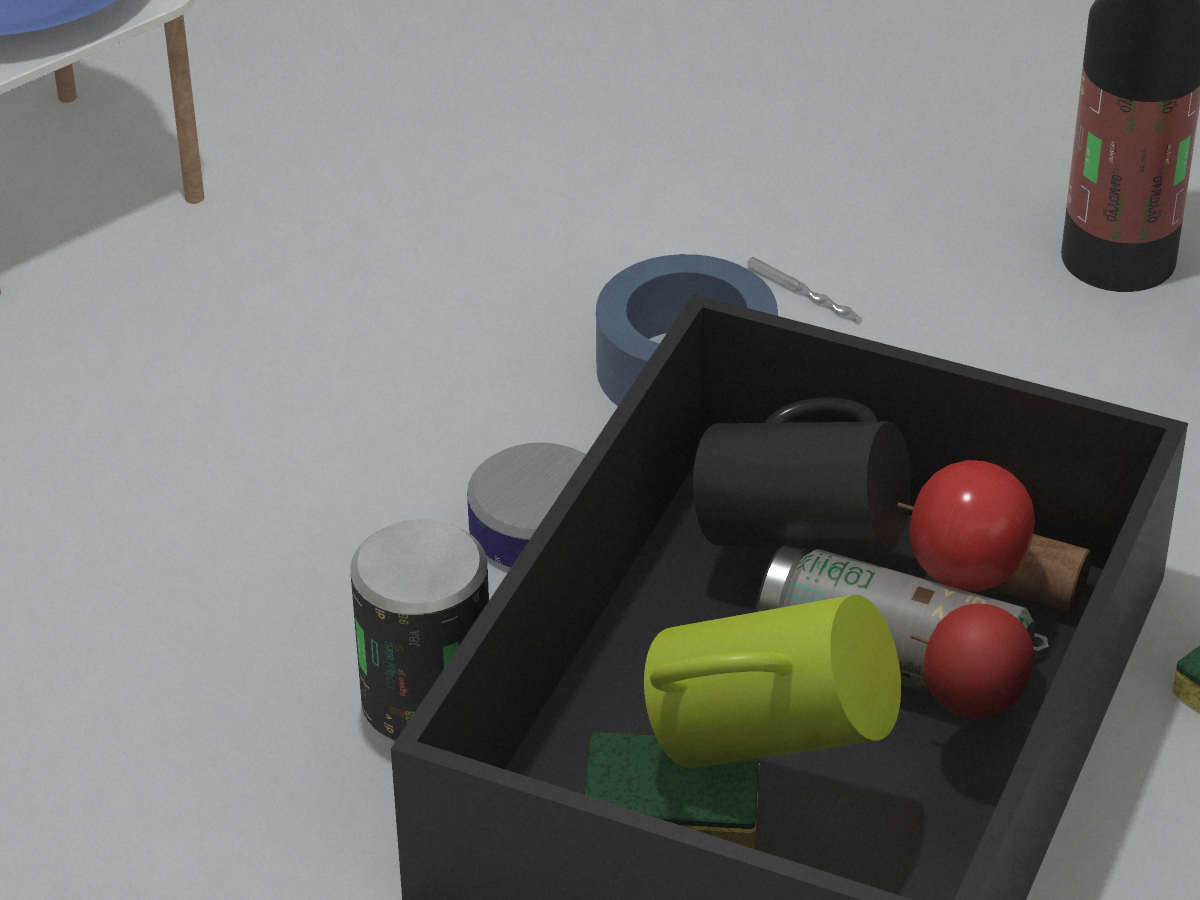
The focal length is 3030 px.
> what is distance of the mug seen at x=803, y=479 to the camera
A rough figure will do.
~1.7 m
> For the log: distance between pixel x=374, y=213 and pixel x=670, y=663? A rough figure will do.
~0.6 m
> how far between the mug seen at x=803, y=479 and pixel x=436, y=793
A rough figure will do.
~0.3 m
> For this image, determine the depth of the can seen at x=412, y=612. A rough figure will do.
~1.6 m
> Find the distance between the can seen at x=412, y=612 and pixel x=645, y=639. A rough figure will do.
~0.2 m
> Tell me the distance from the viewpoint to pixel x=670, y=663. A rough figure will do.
~1.5 m
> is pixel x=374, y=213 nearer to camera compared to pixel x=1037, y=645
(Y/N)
N
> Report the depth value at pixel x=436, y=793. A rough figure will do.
~1.5 m
